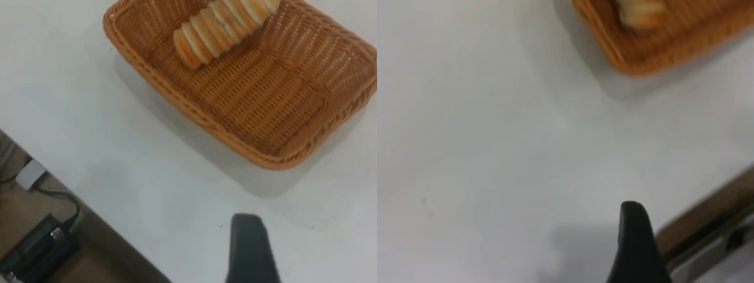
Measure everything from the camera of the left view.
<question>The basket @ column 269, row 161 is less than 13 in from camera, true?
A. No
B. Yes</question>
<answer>A</answer>
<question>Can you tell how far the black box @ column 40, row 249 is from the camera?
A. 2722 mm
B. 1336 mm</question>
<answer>B</answer>
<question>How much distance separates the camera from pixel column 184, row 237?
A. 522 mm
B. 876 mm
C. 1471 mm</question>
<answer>A</answer>
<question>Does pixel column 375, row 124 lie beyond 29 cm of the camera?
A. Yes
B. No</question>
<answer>A</answer>
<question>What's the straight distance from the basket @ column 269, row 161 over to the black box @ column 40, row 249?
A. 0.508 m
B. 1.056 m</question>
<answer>B</answer>
